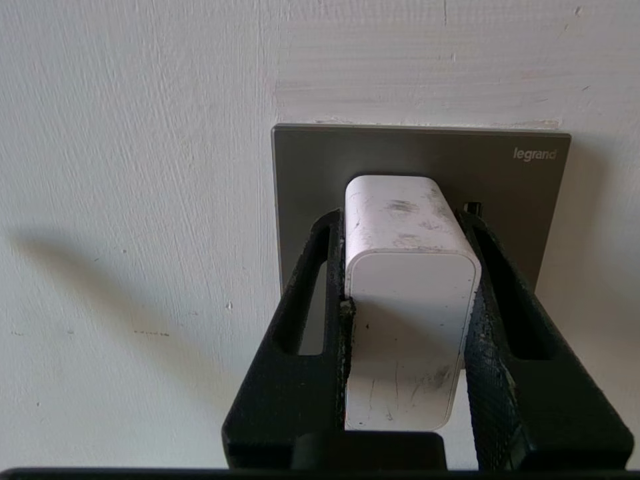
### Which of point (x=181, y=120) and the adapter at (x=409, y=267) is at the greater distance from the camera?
Point (x=181, y=120)

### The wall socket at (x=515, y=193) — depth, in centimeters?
13.3 centimeters

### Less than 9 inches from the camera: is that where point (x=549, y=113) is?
Yep

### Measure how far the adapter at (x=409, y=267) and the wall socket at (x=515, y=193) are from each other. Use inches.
2.4 inches

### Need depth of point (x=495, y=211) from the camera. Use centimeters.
13.6 centimeters

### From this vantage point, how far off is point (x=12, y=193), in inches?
6.0 inches

